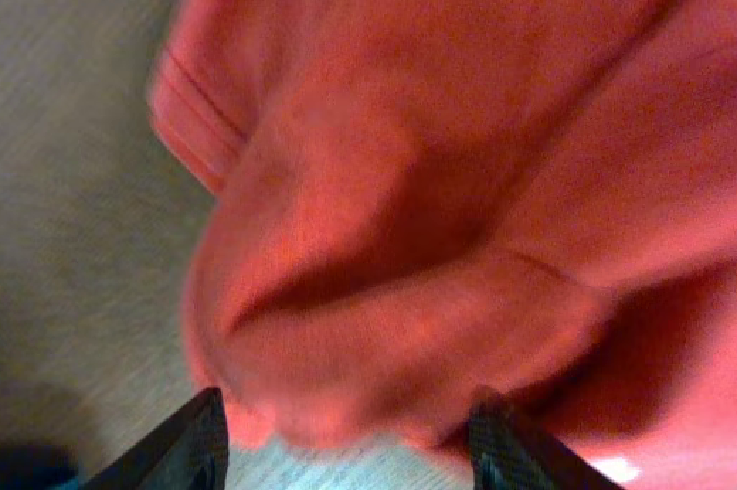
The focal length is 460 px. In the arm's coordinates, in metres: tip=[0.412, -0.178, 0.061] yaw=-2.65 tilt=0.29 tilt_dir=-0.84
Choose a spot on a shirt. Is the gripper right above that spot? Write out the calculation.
Shirt: at (465, 247)
Going straight down, the gripper lands at: (357, 337)
Error right in the picture ≈ 0.032 m
Error up in the picture ≈ 0.025 m
Picture right, in the arm's axes = (cos(yaw), sin(yaw)) = (cos(-2.65), sin(-2.65)) = (-0.882, -0.472)
Picture up, in the arm's axes = (-sin(yaw), cos(yaw)) = (0.472, -0.882)
Move = error right · picture right + error up · picture up = 0.032 · (-0.882, -0.472) + 0.025 · (0.472, -0.882) = (-0.016, -0.037) m
Goal = tip + move = (0.412, -0.178) + (-0.016, -0.037) = (0.396, -0.215) m
Length of the move = √((-0.016)² + (-0.037)²) = 0.040 m
Lined up (within 0.02 m)? 0.040 ≥ 0.02, so no
